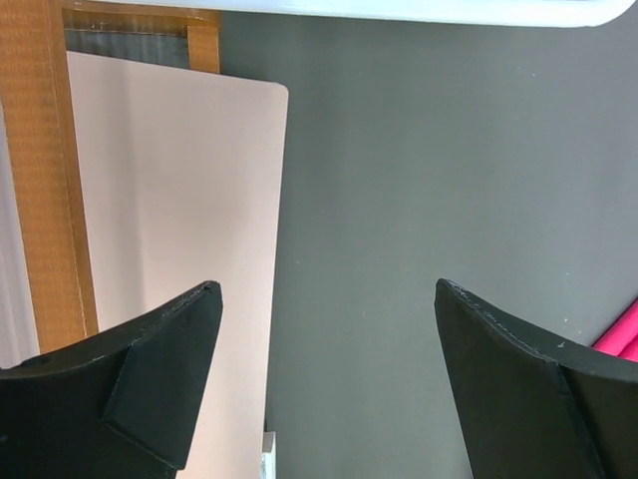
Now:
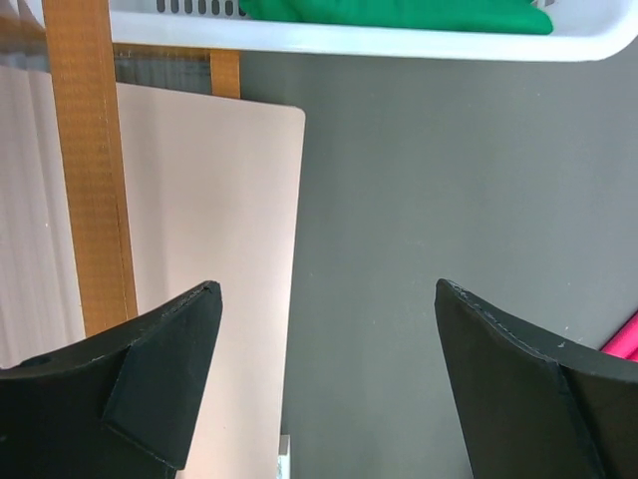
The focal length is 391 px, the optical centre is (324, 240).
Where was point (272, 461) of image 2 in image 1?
[255, 458]
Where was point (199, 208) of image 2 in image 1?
[175, 190]
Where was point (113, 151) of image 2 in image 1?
[60, 111]
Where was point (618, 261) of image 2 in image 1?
[617, 252]
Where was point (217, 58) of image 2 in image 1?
[195, 30]
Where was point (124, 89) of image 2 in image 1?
[92, 61]
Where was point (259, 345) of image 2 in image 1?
[240, 337]
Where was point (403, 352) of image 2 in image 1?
[393, 346]
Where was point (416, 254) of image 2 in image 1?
[407, 243]
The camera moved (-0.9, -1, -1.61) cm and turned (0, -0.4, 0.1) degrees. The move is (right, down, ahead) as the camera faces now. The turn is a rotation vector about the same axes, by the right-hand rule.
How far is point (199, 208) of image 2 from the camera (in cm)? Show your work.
Match in image 1: (175, 190)
Lens distortion: small
With the camera's turn undone = (175, 190) rotated by (0, 0.4, -0.1) degrees = (178, 190)
Disparity in x = 178 - 199 = -21 px
Pixels from centre = 178 - 324 = -146 px
Depth = (focal length * move right - pixels from centre * move ahead) / disparity = (391 * (-0.9) - (-146) * (-1.61)) / (-21) = (-351.9 - 235.06) / (-21) = -586.96 / (-21) = 28.0 cm
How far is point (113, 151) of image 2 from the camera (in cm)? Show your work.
Match in image 1: (60, 111)
Lens distortion: small
With the camera's turn undone = (60, 111) rotated by (0, 0.4, -0.1) degrees = (64, 112)
Disparity in x = 64 - 113 = -49 px
Pixels from centre = 64 - 324 = -260 px
Depth = (focal length * move right - pixels from centre * move ahead) / disparity = (391 * (-0.9) - (-260) * (-1.61)) / (-49) = (-351.9 - 418.6) / (-49) = -770.5 / (-49) = 15.7 cm
